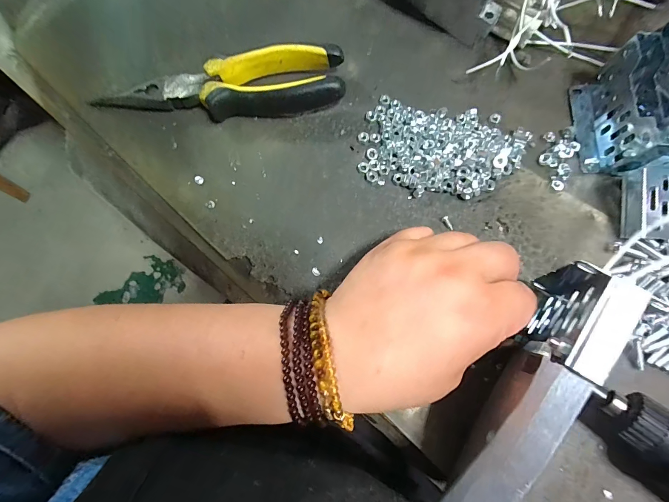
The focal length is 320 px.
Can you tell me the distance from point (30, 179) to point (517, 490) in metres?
1.497

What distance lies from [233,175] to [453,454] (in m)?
0.232

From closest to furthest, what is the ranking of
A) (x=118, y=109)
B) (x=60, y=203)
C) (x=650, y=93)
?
(x=650, y=93) → (x=118, y=109) → (x=60, y=203)

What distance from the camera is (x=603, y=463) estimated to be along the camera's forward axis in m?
0.188

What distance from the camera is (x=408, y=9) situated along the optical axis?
271 mm

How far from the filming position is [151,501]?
0.128 m

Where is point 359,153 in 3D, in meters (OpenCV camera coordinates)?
(0.018, -0.072, 0.236)

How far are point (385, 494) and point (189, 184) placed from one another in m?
0.221

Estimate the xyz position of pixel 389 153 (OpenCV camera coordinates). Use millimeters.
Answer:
(40, -70, 232)

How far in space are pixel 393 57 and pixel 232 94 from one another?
130 millimetres

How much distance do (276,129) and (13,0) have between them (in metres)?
0.267

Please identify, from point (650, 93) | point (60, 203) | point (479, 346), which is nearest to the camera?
point (479, 346)

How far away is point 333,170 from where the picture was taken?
23.4 centimetres

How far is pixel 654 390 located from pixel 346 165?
0.243 m

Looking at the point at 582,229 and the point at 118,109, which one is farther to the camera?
the point at 118,109

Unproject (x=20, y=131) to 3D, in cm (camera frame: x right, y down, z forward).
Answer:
(-105.8, -40.3, 108.4)

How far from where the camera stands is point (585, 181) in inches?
8.97

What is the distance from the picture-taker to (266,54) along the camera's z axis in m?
0.236

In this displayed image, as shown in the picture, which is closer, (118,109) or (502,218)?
(502,218)

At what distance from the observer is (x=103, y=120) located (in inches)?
9.86

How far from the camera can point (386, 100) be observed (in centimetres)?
24.5

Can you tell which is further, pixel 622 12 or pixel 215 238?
pixel 622 12

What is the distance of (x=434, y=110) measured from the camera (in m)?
0.241
